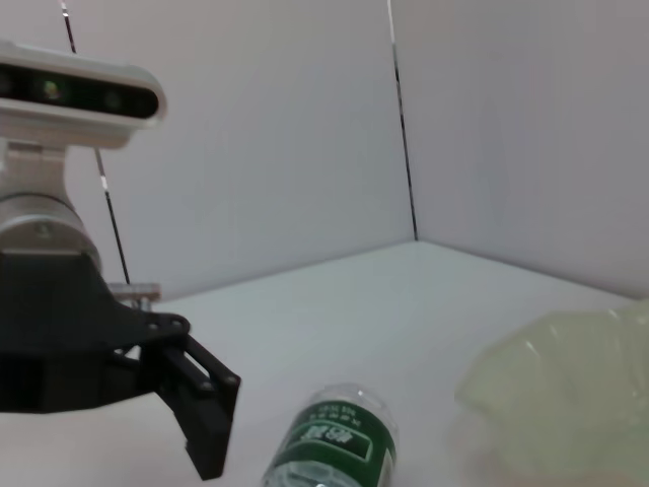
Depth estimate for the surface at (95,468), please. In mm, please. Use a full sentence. The z-distance from the camera to the surface at (95,468) is 409 mm.
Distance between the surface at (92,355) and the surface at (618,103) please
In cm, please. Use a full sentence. The surface at (92,355) and the surface at (618,103) sit about 49.4 cm from each other.
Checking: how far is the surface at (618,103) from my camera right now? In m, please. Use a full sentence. The surface at (618,103) has a depth from the camera of 0.544 m.
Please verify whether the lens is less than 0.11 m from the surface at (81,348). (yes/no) No.
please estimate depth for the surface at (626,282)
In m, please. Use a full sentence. The camera is separated from the surface at (626,282) by 0.581 m.
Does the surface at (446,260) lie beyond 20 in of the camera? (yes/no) Yes.
